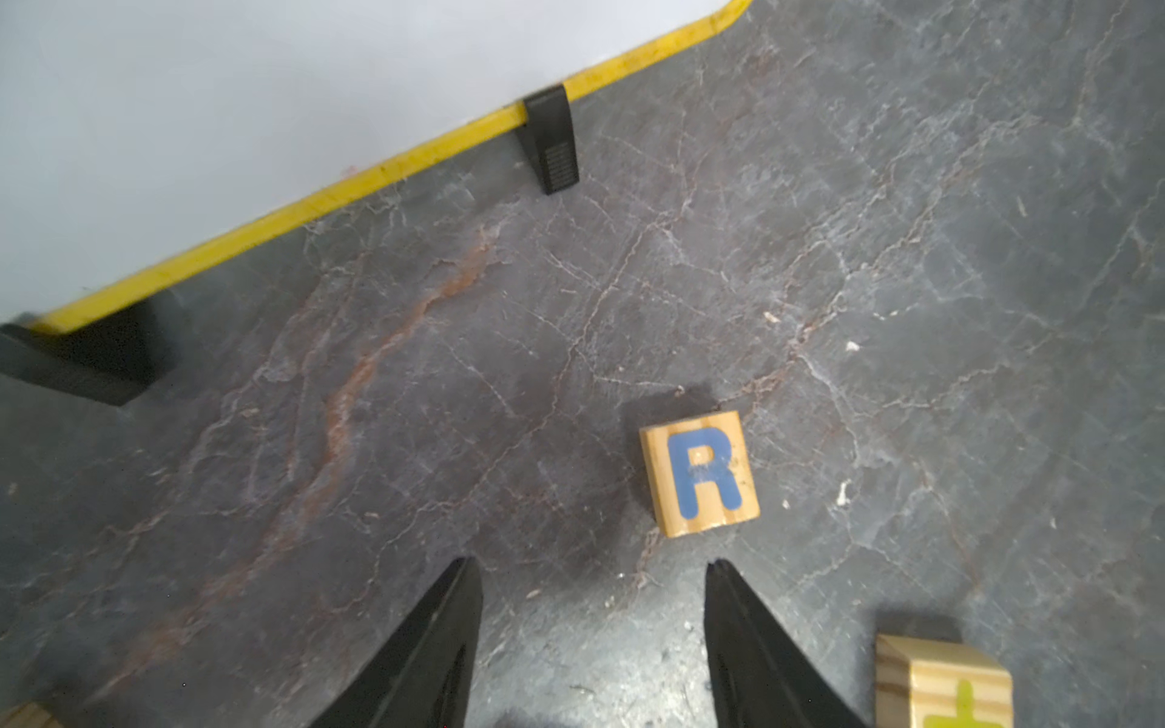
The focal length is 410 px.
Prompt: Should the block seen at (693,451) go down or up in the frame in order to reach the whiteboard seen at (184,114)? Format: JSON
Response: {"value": "up"}

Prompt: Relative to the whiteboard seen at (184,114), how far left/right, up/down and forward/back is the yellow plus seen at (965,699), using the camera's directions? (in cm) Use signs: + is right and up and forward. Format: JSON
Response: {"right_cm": 20.0, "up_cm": -14.3, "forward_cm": 2.3}

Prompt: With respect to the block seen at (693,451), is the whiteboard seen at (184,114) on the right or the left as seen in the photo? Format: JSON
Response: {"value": "left"}

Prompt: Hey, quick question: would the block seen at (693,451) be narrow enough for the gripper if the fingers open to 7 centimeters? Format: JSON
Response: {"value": true}

